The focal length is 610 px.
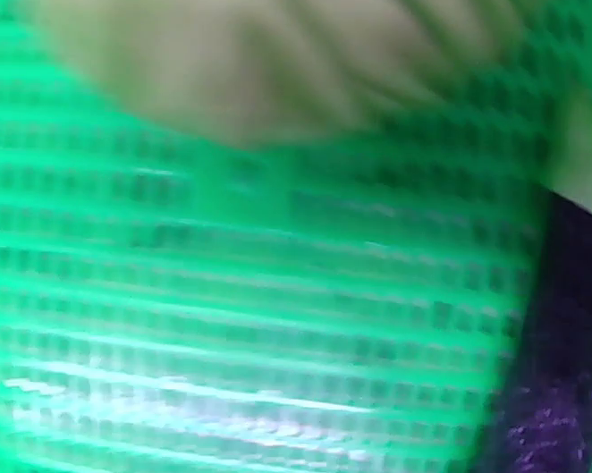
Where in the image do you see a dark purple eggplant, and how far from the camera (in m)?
[557,382], 0.134 m

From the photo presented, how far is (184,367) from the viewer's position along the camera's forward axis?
0.163m

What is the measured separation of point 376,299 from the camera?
15.7 centimetres

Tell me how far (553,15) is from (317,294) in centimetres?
9.9

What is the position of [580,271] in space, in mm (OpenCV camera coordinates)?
(68, 8, 132)

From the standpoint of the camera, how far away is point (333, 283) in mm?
157

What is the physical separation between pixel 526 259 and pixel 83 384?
0.428 feet

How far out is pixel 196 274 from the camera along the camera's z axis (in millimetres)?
157

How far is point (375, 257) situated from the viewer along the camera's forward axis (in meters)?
0.155

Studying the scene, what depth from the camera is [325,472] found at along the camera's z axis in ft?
0.550

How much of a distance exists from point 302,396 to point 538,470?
0.068 meters

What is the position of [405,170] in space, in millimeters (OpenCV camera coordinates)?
(28, -17, 151)

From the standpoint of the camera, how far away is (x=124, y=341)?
0.531 feet

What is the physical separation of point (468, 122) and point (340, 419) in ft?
0.290

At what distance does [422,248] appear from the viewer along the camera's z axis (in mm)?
155
